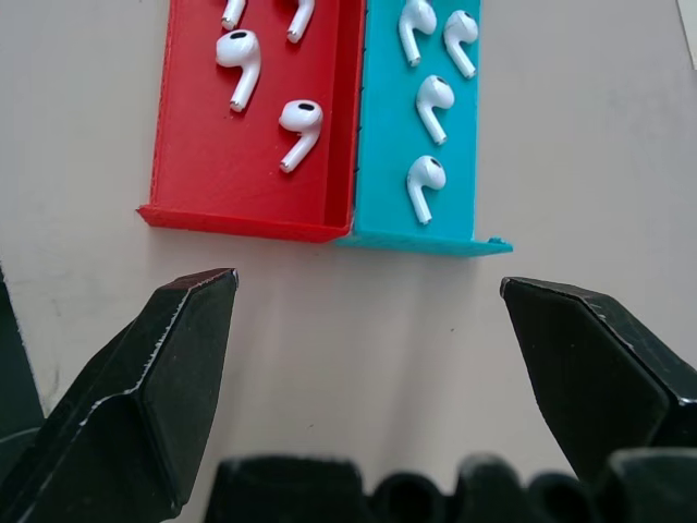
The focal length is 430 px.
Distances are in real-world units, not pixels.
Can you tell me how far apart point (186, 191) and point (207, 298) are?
3.75 inches

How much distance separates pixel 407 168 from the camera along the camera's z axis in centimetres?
19.2

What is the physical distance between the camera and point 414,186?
0.616 ft

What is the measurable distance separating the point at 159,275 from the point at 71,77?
0.079 metres

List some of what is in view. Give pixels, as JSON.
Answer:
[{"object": "red-and-teal tray", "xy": [251, 215]}]

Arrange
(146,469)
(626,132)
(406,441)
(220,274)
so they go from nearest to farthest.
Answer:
(146,469), (220,274), (406,441), (626,132)

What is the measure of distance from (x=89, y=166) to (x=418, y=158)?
0.425ft

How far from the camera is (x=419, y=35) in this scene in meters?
0.200

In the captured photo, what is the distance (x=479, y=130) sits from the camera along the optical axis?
21.0cm

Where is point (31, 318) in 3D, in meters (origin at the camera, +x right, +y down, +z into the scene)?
(-0.107, 0.020, 0.146)

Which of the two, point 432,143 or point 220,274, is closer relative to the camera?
point 220,274

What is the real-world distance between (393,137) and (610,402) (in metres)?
0.148

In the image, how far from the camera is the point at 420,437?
0.615ft

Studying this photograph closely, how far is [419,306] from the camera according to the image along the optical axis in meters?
0.193

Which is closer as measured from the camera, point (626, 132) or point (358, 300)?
point (358, 300)

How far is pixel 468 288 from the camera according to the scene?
20.1cm

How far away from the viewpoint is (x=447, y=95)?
192 mm

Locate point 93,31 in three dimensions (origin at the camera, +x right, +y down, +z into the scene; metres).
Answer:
(-0.094, -0.086, 0.159)
